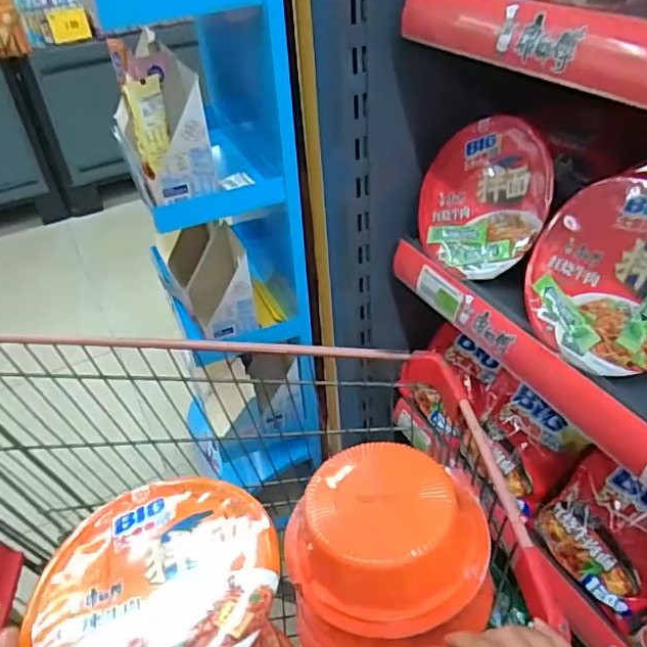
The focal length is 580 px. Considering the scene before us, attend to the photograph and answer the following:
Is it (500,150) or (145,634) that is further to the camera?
(500,150)

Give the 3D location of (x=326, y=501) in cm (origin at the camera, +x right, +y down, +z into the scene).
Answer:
(0.3, 15.9, 50.6)

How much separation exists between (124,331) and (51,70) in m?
1.01

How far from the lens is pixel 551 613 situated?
17.01 inches

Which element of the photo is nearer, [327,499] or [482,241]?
[327,499]

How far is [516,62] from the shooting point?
0.49 metres

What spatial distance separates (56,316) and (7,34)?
0.95 meters

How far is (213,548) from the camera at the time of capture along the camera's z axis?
41.4 cm

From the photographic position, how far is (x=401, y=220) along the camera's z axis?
77.4cm

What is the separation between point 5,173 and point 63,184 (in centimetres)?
20.5

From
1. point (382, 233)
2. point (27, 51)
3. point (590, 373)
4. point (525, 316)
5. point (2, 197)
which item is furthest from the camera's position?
point (2, 197)

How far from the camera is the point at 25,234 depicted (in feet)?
7.37

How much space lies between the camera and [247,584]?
0.39m

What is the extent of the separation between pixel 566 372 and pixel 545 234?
0.477 feet

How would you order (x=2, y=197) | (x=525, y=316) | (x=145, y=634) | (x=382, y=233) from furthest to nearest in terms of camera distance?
(x=2, y=197)
(x=382, y=233)
(x=525, y=316)
(x=145, y=634)

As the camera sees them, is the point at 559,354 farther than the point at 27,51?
No

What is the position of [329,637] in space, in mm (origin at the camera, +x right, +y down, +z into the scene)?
(6, 292, 519)

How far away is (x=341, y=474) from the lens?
52.1 centimetres

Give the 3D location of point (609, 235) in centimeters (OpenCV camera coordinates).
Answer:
(26.8, -8.2, 55.8)

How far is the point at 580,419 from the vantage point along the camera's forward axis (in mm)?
556

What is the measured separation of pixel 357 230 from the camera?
0.77m

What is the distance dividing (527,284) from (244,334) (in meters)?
0.47

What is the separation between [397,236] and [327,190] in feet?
0.37
